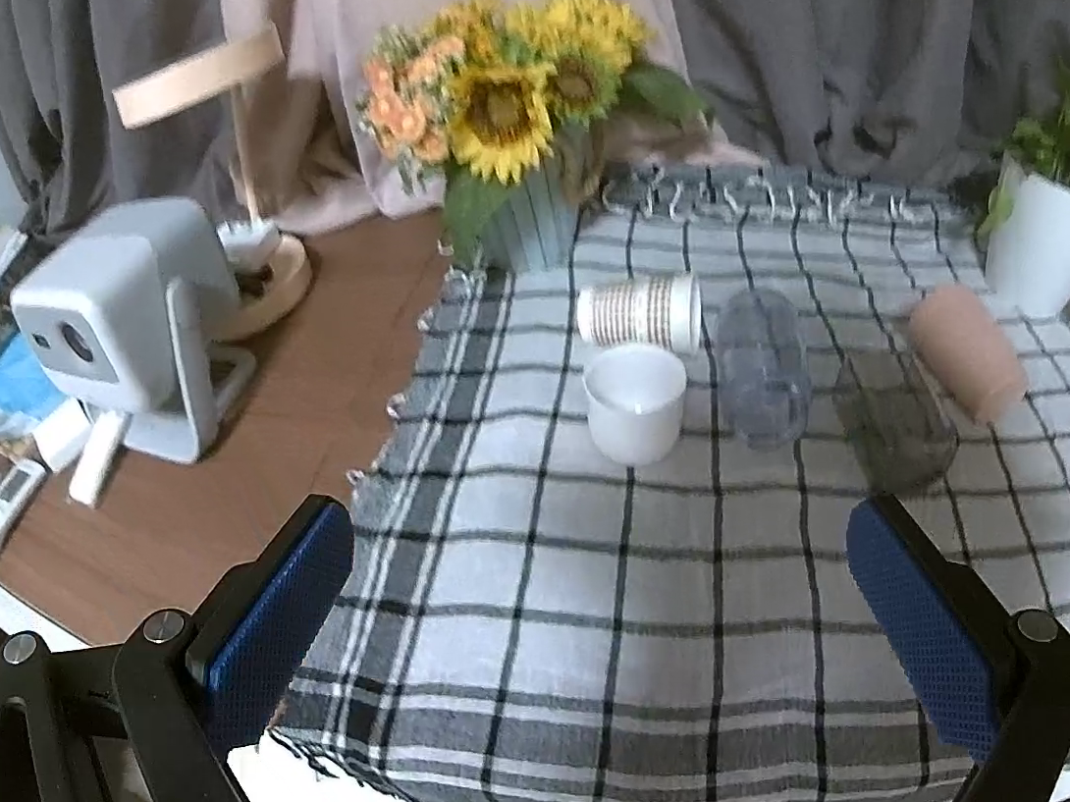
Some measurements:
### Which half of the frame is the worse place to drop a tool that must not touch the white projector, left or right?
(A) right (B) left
(B) left

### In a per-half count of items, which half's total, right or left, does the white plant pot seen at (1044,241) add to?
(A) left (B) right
(B) right

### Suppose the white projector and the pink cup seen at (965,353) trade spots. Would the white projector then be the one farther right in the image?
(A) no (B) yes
(B) yes

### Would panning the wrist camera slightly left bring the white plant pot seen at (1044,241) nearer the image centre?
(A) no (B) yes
(A) no

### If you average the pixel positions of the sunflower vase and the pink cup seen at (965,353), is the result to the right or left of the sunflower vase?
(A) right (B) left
(A) right

